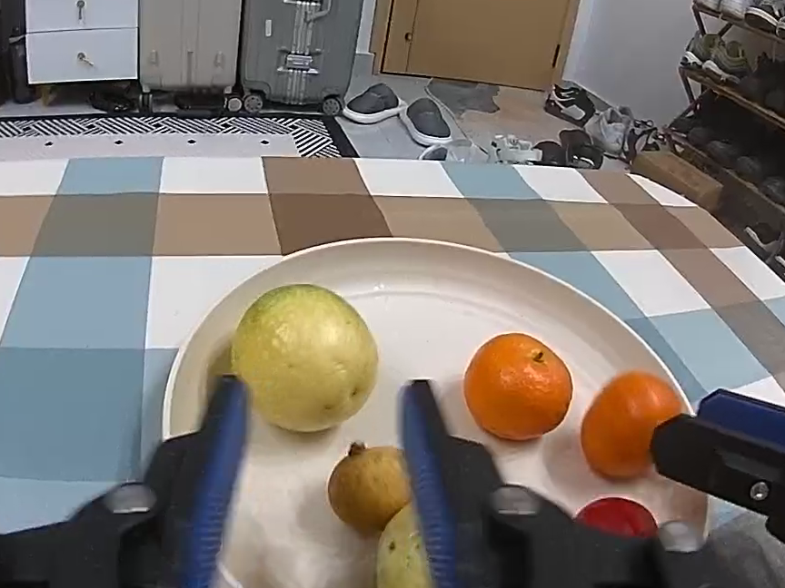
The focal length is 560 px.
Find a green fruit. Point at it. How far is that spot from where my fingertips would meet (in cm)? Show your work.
Where the fingertips would meet: pixel (323, 393), depth: about 13.1 cm
Green fruit: pixel (305, 357), depth: about 17.8 cm
Ahead = object depth - fingertip depth = 17.8 - 13.1 = 4.7 cm
Right of the fingertips: about -0.6 cm
Down from the fingertips: about 0.1 cm
Straight-line distance = sqrt(ahead^2 + right^2 + down^2) = sqrt(4.7^2 + (-0.6)^2 + 0.1^2) = 4.7 cm
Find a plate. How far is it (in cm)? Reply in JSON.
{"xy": [432, 299], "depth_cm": 25.9}
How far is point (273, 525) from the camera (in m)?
0.165
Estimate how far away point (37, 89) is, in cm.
178.8
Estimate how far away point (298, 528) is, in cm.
16.5
